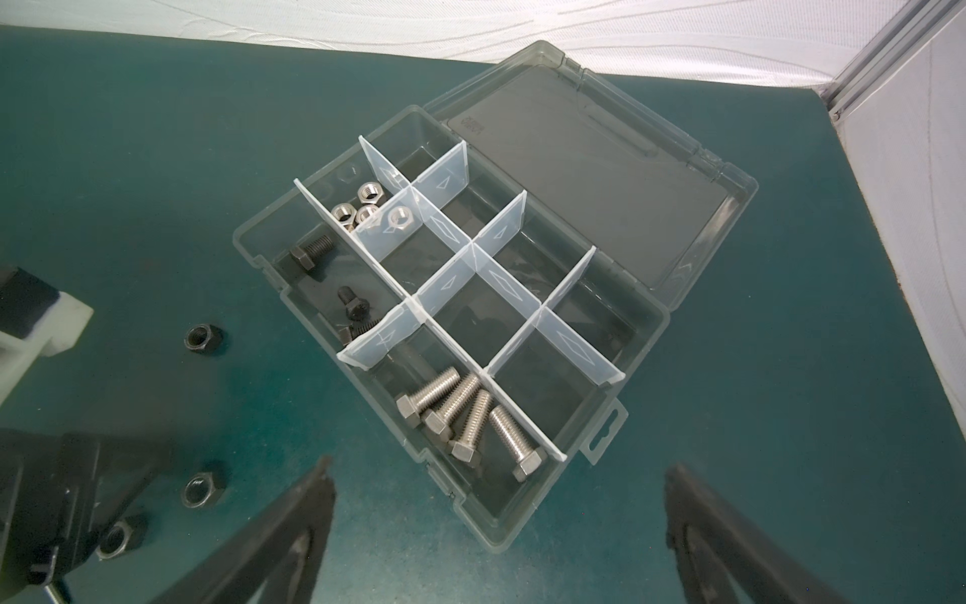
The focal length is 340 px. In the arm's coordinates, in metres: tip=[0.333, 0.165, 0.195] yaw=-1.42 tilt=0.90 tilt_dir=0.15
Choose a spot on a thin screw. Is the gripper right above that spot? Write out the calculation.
Thin screw: at (464, 447)
Going straight down, the gripper lands at: (491, 470)
Error right in the image ≈ -0.020 m
Error up in the image ≈ 0.014 m
Image right, in the arm's axes = (cos(yaw), sin(yaw)) = (cos(-1.42), sin(-1.42)) = (0.150, -0.989)
Image up, in the arm's axes = (-sin(yaw), cos(yaw)) = (0.989, 0.150)
Move = error right * image right + error up * image up = -0.020 * (0.150, -0.989) + 0.014 * (0.989, 0.150) = (0.011, 0.022) m
Goal = tip + move = (0.333, 0.165) + (0.011, 0.022) = (0.344, 0.187) m
Length of the move = sqrt(0.011^2 + 0.022^2) = 0.025 m
Lined up (within 0.02 m)? 0.025 >= 0.02, so no
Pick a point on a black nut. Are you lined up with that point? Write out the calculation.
Black nut: at (203, 338)
Going straight down, the gripper lands at: (491, 470)
Error right in the image ≈ -0.248 m
Error up in the image ≈ 0.095 m
Image right, in the arm's axes = (cos(yaw), sin(yaw)) = (cos(-1.42), sin(-1.42)) = (0.150, -0.989)
Image up, in the arm's axes = (-sin(yaw), cos(yaw)) = (0.989, 0.150)
Move = error right * image right + error up * image up = -0.248 * (0.150, -0.989) + 0.095 * (0.989, 0.150) = (0.057, 0.260) m
Goal = tip + move = (0.333, 0.165) + (0.057, 0.260) = (0.390, 0.425) m
Length of the move = sqrt(0.057^2 + 0.260^2) = 0.266 m
Lined up (within 0.02 m)? 0.266 >= 0.02, so no
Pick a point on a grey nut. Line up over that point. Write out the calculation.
Grey nut: at (203, 489)
Going straight down, the gripper lands at: (491, 470)
Error right in the image ≈ -0.213 m
Error up in the image ≈ -0.011 m
Image right, in the arm's axes = (cos(yaw), sin(yaw)) = (cos(-1.42), sin(-1.42)) = (0.150, -0.989)
Image up, in the arm's axes = (-sin(yaw), cos(yaw)) = (0.989, 0.150)
Move = error right * image right + error up * image up = -0.213 * (0.150, -0.989) + (-0.011) * (0.989, 0.150) = (-0.043, 0.209) m
Goal = tip + move = (0.333, 0.165) + (-0.043, 0.209) = (0.290, 0.374) m
Length of the move = sqrt((-0.043)^2 + 0.209^2) = 0.213 m
Lined up already (within 0.02 m)? 0.213 >= 0.02, so no
